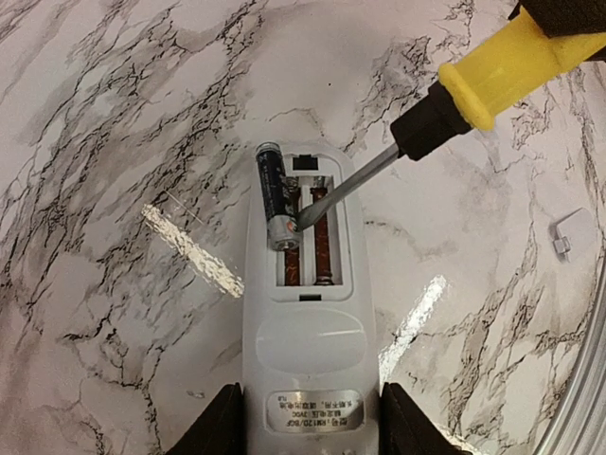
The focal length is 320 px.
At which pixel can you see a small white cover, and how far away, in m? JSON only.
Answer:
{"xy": [572, 234], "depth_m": 0.167}

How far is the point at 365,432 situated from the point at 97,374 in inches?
4.51

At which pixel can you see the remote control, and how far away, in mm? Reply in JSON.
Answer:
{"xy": [309, 313], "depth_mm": 95}

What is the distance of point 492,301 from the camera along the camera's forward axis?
0.149 meters

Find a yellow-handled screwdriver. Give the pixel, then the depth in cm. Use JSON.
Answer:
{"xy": [472, 81], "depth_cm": 5.6}

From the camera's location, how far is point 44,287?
11.5cm

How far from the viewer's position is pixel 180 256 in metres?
0.130

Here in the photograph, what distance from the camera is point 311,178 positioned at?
0.122 m

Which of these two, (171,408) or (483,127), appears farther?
(171,408)

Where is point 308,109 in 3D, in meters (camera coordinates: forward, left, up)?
(0.158, 0.000, 0.065)

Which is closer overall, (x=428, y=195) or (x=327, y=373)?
(x=327, y=373)

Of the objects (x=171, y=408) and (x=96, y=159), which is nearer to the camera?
(x=171, y=408)

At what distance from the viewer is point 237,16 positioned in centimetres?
16.9

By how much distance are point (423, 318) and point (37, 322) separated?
186 mm

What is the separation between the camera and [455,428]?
0.129m

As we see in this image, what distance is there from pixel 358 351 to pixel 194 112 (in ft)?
0.440

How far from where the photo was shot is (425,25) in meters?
0.196

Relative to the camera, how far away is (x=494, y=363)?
141mm

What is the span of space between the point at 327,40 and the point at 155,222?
0.146 meters

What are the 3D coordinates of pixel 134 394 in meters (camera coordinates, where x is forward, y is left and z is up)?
(0.112, 0.075, -0.069)
